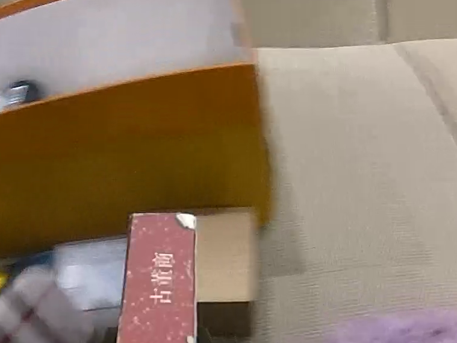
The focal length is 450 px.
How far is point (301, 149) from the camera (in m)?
0.288
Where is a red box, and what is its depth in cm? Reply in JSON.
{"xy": [156, 324], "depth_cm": 11.2}
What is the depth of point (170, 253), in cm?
12.6
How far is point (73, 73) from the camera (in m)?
0.352
